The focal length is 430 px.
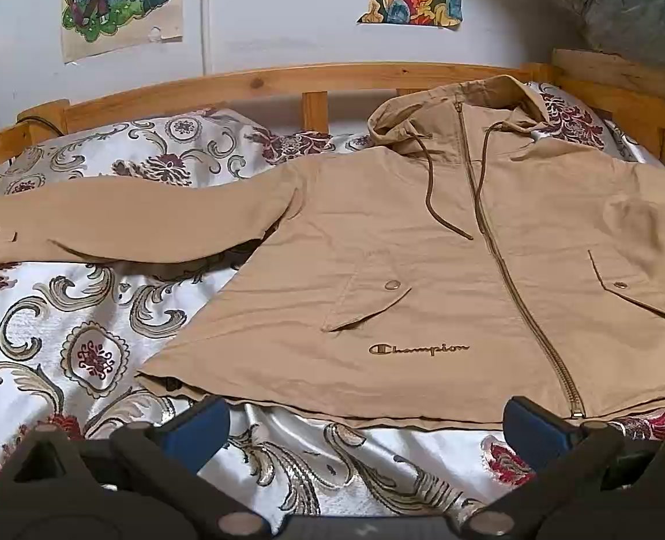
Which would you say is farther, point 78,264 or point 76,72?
point 76,72

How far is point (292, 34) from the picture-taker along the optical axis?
2.552 feet

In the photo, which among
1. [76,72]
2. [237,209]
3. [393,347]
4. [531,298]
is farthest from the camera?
[76,72]

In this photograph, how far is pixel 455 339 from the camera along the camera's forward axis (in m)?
0.336

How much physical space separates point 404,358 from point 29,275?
0.364 metres

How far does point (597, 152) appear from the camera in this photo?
57.9 centimetres

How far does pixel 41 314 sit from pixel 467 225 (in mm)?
492

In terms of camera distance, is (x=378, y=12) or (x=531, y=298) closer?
(x=531, y=298)

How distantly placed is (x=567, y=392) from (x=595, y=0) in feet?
2.361

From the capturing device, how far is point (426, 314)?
371 millimetres

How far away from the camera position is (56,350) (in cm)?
29.1

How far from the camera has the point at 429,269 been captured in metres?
0.441

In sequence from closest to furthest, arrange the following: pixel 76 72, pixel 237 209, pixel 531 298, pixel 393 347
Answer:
pixel 393 347
pixel 531 298
pixel 237 209
pixel 76 72

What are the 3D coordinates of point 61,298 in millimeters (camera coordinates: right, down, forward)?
(-259, 23, 346)

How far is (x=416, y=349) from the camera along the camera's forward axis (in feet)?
1.080

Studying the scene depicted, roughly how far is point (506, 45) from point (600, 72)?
24.0 cm

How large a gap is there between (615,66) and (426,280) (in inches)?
26.33

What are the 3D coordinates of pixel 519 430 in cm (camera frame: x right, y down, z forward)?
(5.7, 4.9, 11.5)

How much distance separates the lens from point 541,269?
42.7 centimetres

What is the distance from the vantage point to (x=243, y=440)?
0.249m

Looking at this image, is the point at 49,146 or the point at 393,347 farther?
the point at 49,146

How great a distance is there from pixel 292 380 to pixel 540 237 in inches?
14.35

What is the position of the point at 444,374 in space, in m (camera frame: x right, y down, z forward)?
(0.081, 0.076, 0.297)
